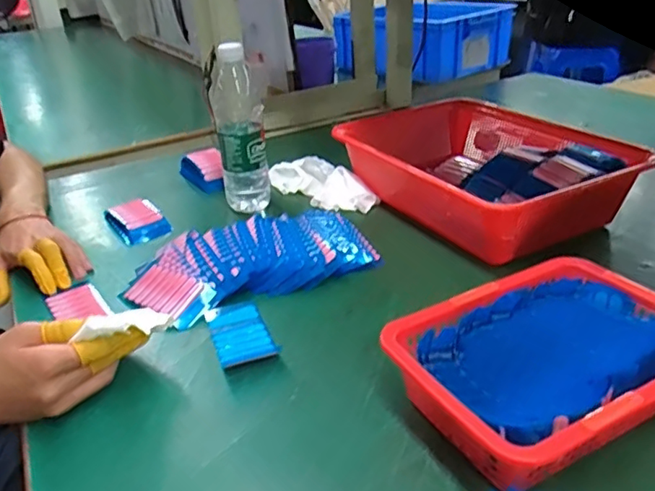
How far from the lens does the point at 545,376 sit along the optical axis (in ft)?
1.33

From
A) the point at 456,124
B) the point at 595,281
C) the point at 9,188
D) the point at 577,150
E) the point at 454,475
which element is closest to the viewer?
the point at 454,475

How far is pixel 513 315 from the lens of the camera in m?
0.47

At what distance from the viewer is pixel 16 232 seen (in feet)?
2.27

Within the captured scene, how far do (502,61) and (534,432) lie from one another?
137.9 cm

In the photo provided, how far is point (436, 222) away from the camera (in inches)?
29.85

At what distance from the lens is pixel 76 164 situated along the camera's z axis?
41.92 inches

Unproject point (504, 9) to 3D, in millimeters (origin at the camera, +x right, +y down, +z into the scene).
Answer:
(453, -608, 1468)

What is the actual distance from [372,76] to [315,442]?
1.09m

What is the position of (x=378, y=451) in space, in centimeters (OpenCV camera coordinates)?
(3.7, 15.3, 41.9)

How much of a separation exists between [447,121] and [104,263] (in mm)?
598

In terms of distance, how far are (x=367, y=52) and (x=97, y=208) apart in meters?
0.78

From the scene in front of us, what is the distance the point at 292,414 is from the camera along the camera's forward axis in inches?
17.97

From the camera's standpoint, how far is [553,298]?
49.3cm

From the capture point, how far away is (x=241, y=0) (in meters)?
1.28

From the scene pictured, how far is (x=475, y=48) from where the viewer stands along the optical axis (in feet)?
4.78

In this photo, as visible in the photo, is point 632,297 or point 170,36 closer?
point 632,297

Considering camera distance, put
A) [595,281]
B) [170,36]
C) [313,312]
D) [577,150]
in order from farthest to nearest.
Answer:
[170,36] → [577,150] → [313,312] → [595,281]

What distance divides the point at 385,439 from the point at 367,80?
108.0 cm

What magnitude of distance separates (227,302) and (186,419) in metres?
0.16

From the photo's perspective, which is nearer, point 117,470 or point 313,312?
point 117,470

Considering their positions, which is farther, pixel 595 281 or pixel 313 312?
pixel 313 312

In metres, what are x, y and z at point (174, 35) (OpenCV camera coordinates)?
(-0.597, -0.817, 2.158)
